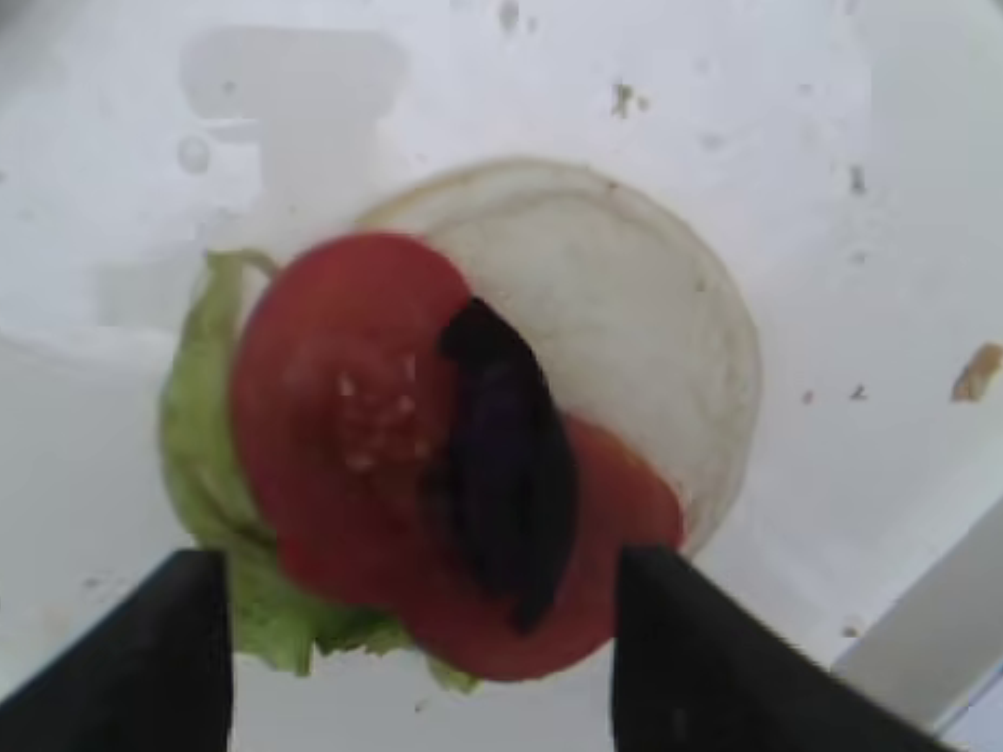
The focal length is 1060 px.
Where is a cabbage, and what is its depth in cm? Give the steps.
Position in the image: (502, 463)
Endpoints: (503, 318), (503, 599)
Span in the image = 599 - 318 = 281 px
Real span ≈ 4.6 cm
Depth = focal length * real span / span in the image = 1060 * 4.6 / 281 = 17.4 cm
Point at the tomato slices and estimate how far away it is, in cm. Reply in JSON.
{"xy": [340, 420], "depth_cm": 17.7}
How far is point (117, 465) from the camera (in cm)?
20.7
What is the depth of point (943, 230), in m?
0.208
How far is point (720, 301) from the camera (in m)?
0.194
